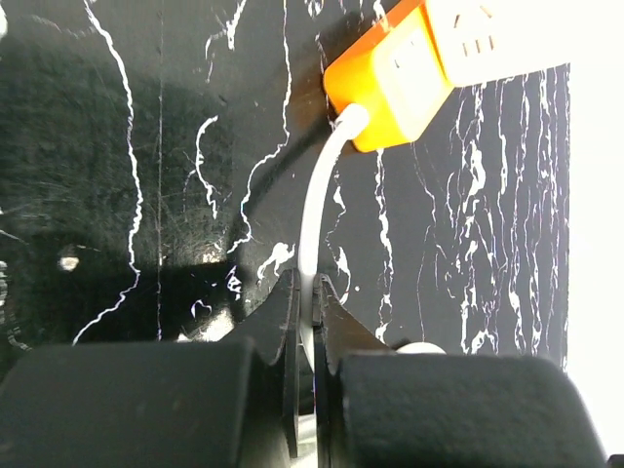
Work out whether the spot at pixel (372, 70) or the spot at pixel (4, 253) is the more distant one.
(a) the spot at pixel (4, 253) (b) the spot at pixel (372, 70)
(b) the spot at pixel (372, 70)

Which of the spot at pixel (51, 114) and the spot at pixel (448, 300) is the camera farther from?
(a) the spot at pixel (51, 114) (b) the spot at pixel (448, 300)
(b) the spot at pixel (448, 300)

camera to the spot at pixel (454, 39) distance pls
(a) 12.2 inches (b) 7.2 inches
(b) 7.2 inches

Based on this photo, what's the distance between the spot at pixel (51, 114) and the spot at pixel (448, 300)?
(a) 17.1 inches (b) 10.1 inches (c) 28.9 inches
(b) 10.1 inches

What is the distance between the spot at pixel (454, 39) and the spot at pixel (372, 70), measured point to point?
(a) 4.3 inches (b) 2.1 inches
(b) 2.1 inches

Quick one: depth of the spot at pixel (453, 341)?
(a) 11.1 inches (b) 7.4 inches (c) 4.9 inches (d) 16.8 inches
(a) 11.1 inches

